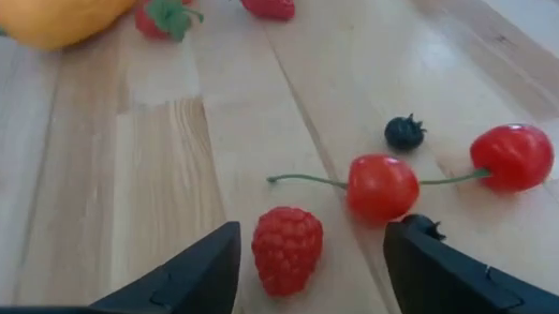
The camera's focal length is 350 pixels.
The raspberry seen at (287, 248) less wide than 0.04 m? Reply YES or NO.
YES
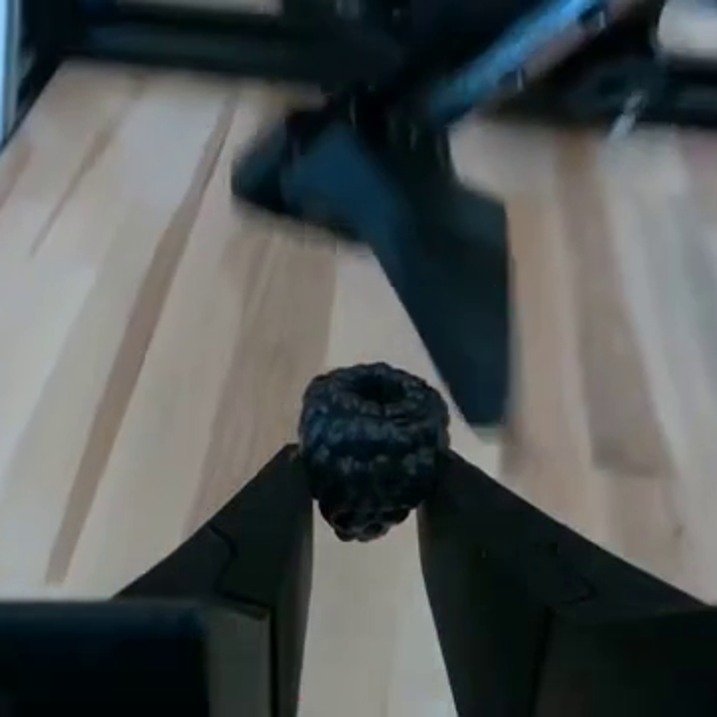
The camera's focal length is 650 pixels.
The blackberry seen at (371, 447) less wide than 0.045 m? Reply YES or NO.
YES
